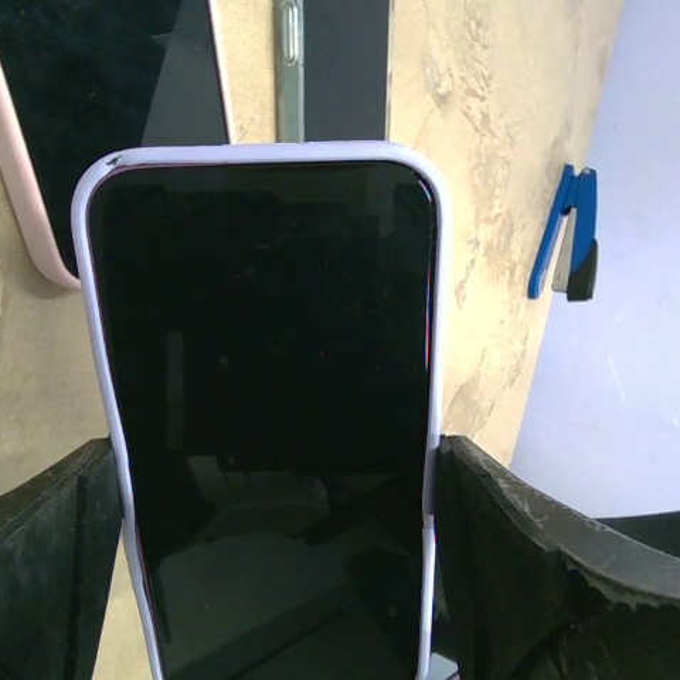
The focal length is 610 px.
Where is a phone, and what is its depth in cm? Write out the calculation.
Pixel: (259, 397)
Edges: (106, 410), (442, 410)
Apparent size = 442 − 106 = 336 px
True size ≈ 7.2 cm
Distance = focal length × true size / apparent size = 610 × 7.2 / 336 = 13.1 cm
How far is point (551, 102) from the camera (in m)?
0.557
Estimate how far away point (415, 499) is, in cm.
14.0
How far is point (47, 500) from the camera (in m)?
0.099
